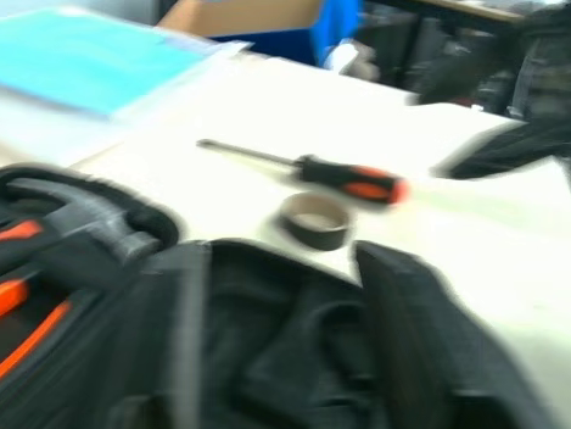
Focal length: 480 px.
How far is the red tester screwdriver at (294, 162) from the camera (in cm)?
40.8
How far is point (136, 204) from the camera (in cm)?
28.8
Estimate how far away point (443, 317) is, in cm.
7.2
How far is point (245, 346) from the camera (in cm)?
21.9
